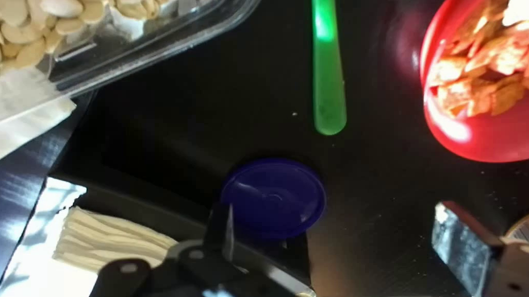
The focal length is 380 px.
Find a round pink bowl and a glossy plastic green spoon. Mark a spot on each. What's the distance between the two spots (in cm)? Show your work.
Round pink bowl: pixel (507, 137), depth ≈ 25.7 cm
Glossy plastic green spoon: pixel (329, 81), depth ≈ 24.9 cm
Difference across the image ≈ 12.7 cm
Depth difference = 25.7 - 24.9 = 0.8 cm
Straight-line distance = √(difference across the image² + depth difference²) = √(12.7² + 0.8²) = 12.7 cm
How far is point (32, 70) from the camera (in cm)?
19.5
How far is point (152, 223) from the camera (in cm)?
29.7
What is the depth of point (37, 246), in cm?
30.4
